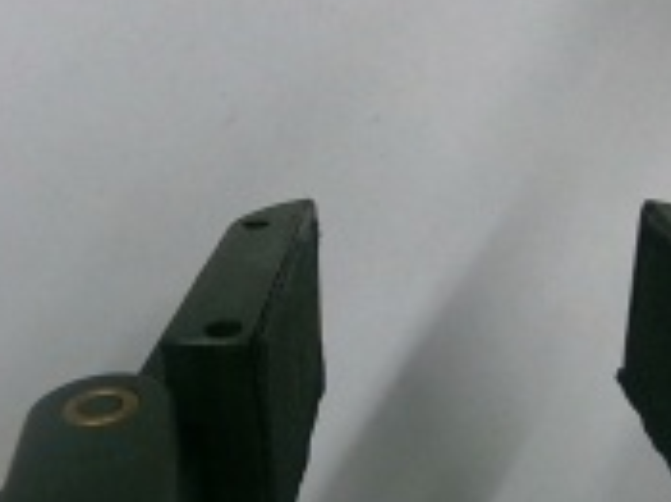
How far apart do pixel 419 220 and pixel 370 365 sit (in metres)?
0.027

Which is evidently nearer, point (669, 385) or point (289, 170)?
point (669, 385)

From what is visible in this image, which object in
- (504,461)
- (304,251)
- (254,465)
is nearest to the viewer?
(254,465)

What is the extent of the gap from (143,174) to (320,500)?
0.062 m

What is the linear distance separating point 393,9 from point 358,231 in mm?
45

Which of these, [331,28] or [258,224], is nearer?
[258,224]

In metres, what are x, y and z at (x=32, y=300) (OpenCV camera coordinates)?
(-0.048, 0.008, 0.139)

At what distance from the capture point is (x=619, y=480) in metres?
0.129

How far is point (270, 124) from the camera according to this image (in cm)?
15.0

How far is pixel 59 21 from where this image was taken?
6.16 inches

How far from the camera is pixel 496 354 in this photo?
136mm

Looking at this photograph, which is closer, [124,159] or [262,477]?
[262,477]

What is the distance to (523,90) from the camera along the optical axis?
0.153 meters

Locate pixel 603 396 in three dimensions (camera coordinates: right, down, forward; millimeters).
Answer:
(45, 24, 133)

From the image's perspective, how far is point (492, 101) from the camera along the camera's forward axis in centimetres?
15.2

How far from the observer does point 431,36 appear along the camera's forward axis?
156 mm

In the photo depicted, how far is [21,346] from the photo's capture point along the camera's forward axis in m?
0.136

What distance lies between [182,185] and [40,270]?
0.026m

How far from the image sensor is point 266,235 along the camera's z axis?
0.101 meters

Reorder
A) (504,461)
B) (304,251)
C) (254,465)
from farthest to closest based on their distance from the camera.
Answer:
(504,461), (304,251), (254,465)

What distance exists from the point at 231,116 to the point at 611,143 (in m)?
0.068

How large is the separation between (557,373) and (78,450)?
0.087 meters

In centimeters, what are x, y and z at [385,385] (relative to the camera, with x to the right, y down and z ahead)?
(0.8, 2.2, 13.4)
